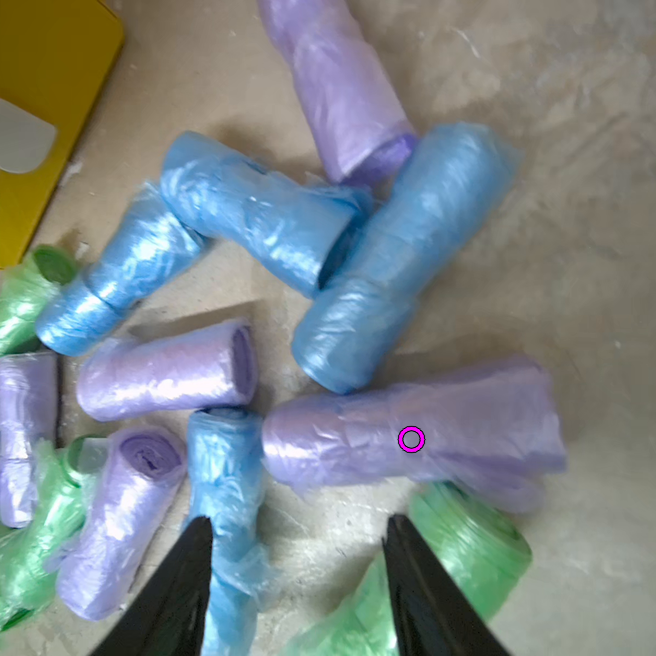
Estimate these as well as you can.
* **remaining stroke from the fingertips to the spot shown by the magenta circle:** 0.041 meters.
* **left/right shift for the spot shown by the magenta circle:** Right 0.041 meters.
